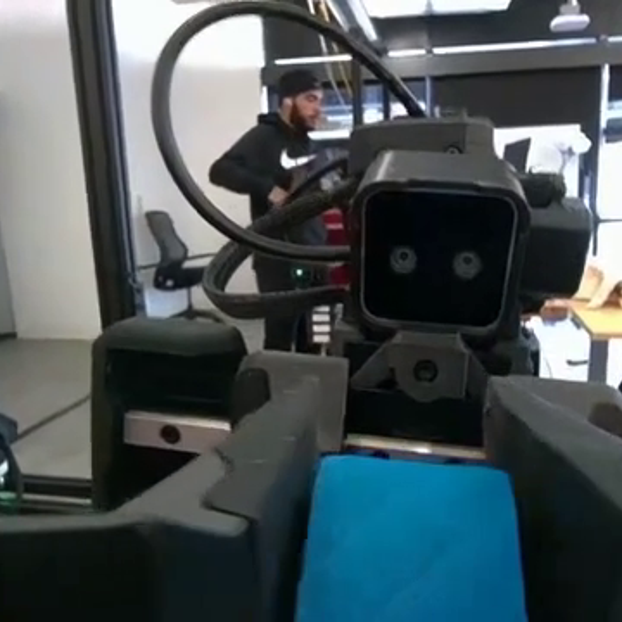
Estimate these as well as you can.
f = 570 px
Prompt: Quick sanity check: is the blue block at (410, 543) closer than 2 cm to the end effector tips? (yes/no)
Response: No

